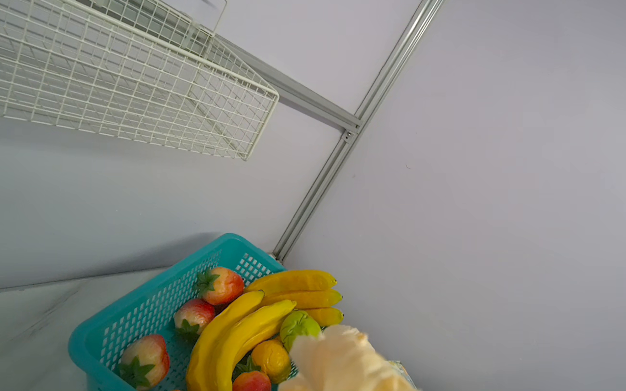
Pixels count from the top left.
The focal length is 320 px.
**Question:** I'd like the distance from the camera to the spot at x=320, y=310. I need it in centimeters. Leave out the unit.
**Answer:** 56.0

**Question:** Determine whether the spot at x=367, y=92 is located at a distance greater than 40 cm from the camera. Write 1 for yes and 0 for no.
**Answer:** 1

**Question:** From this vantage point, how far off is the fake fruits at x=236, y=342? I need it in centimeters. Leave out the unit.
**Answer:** 48.2

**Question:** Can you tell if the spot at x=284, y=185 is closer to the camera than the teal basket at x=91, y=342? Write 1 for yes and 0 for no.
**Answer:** 0

